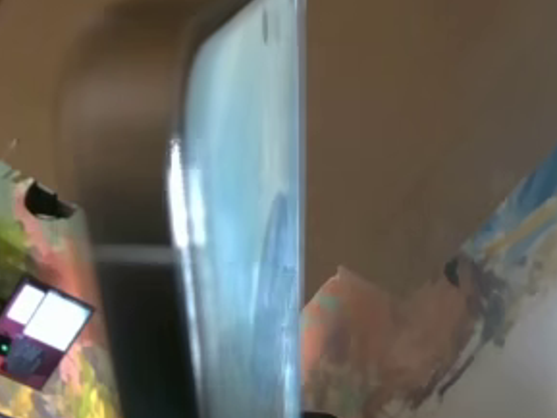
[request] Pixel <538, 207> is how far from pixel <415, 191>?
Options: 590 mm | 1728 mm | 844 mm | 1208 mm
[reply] 1728 mm
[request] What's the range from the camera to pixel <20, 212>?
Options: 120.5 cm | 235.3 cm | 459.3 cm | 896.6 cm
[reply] 235.3 cm
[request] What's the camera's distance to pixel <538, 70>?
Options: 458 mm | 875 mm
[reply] 875 mm
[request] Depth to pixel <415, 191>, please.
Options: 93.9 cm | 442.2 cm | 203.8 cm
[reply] 93.9 cm
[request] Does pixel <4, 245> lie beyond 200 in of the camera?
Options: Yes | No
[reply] No
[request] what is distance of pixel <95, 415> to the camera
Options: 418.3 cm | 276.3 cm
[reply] 276.3 cm
